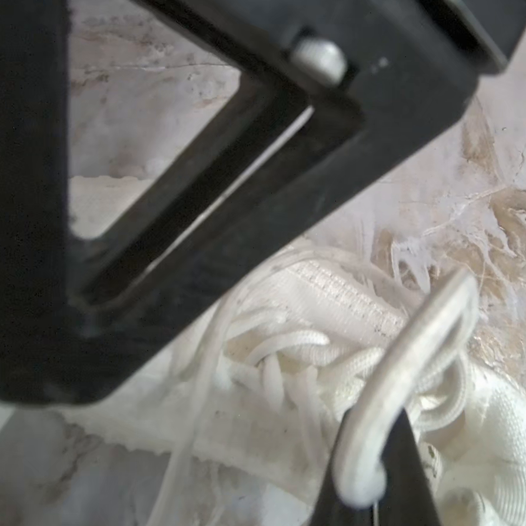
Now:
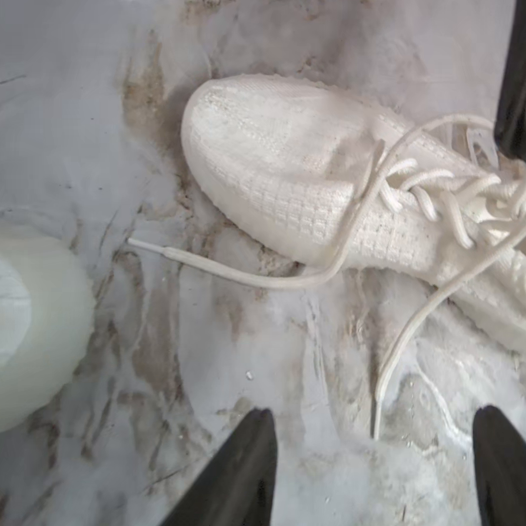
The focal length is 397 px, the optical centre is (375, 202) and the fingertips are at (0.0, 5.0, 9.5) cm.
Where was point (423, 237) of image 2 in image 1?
[279, 432]
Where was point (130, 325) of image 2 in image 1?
out of view
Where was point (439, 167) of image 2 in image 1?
[315, 322]
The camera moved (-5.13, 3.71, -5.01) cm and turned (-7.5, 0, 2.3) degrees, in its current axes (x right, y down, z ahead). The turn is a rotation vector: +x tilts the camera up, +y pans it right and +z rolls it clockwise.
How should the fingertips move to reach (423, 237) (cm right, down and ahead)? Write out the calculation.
Match in image 1: (279, 432)
Lens distortion: small
With the camera's turn undone = (279, 432) rotated by (7.5, 0, -2.3) degrees = (293, 370)
Shift in y = 370 - 237 = 133 px
Pixels from centre = 370 - 202 = 168 px
Depth = (focal length * move down - pixels from centre * move ahead) / shift = (397 * 3.71 - 168 * (-5.01)) / 133 = (1472.87 - (-841.68)) / 133 = 2314.55 / 133 = 17.4 cm
Right of the camera = (x - centre x) * depth / focal length = (423 - 375) * 17.4 / 397 = 2.1 cm
Down from the camera = (y - centre y) * depth / focal length = (237 - 202) * 17.4 / 397 = 1.5 cm
Offset = (right, down, depth) - fingertips = (2.1, 1.5, 17.4) - (0.0, 5.0, 9.5) = (2.1, -3.5, 7.9) cm
Between the fingers? no
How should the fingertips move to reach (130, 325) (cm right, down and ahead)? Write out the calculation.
Match in image 1: out of view, so can't triangulate
Estimated depth ~ 18.1 cm
Right of the camera ~ -11.1 cm
Down from the camera ~ 5.2 cm
Offset = (right, down, depth) - fingertips = (-11.1, 5.2, 18.1) - (0.0, 5.0, 9.5) = (-11.1, 0.2, 8.6) cm
Between the fingers? no
